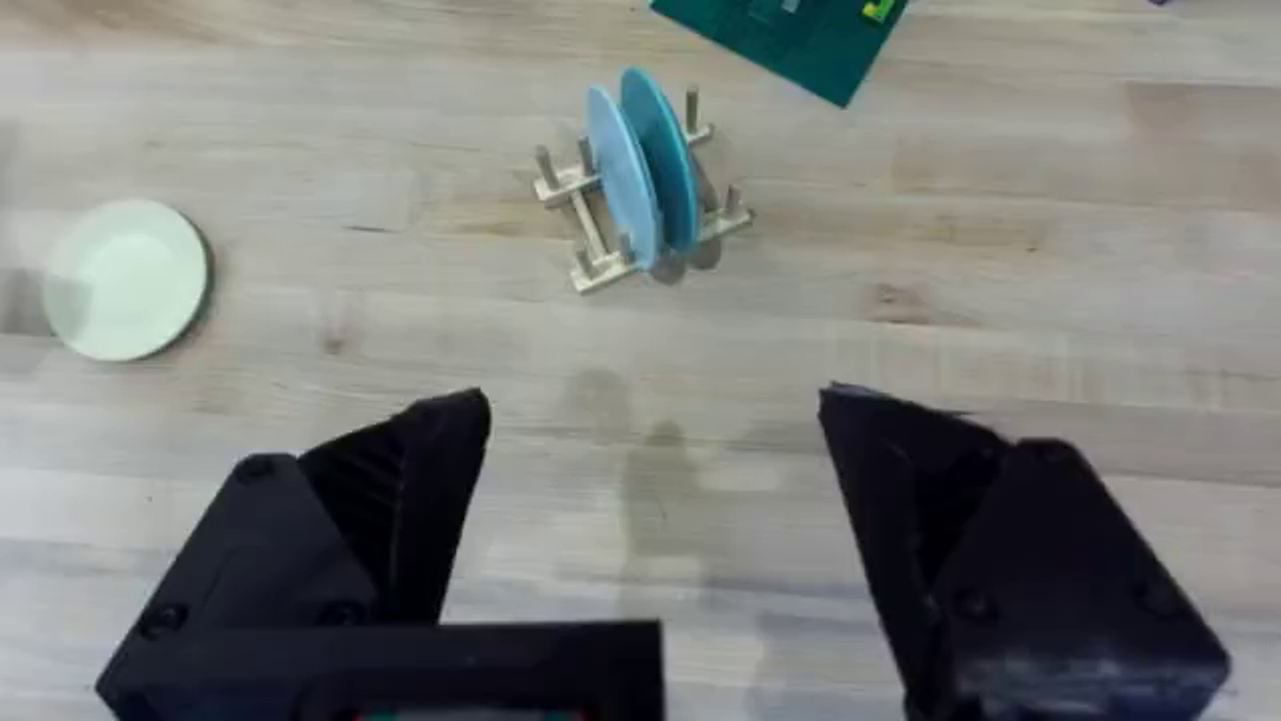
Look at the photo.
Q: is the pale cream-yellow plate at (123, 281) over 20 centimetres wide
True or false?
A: False
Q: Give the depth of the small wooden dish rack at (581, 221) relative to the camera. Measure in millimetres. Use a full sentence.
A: The small wooden dish rack at (581, 221) has a depth from the camera of 503 millimetres.
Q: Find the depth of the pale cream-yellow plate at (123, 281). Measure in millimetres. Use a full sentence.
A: The pale cream-yellow plate at (123, 281) is at a depth of 511 millimetres.
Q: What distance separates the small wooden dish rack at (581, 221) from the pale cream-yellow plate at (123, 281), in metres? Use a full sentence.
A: The actual distance between the small wooden dish rack at (581, 221) and the pale cream-yellow plate at (123, 281) is close to 0.324 metres.
